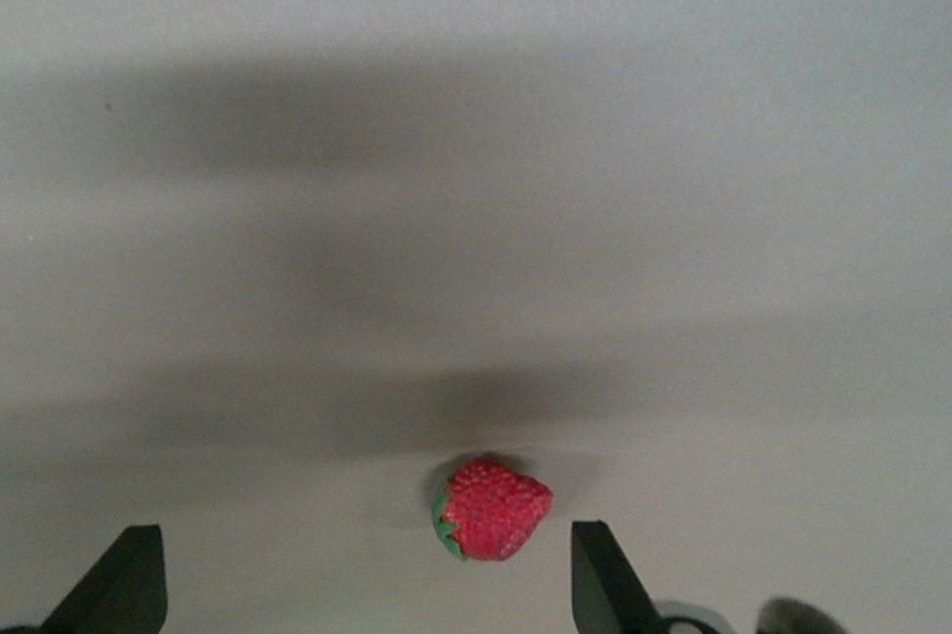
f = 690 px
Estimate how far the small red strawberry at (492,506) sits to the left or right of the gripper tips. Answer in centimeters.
3.6 centimeters right
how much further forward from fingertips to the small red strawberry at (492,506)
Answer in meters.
0.049 meters
